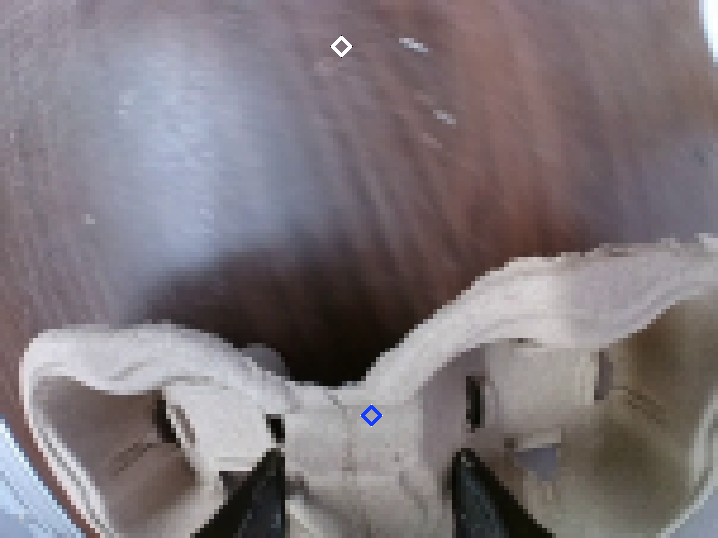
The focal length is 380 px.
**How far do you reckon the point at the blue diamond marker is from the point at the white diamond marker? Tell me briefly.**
Straight line: 92 millimetres.

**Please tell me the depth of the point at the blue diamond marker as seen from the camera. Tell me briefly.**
About 69 millimetres from the camera.

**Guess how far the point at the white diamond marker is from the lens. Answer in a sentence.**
The depth is 92 millimetres.

